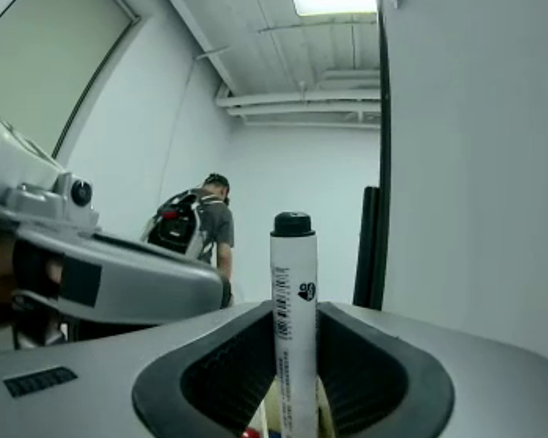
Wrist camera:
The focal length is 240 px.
What depth does the camera see the spot at 190,148 at, in feet?

6.7

Can you see the marker? (Y/N)

Y

Calculate the distance from the spot at 479,317 to the spot at 204,88. (in feet)

8.2

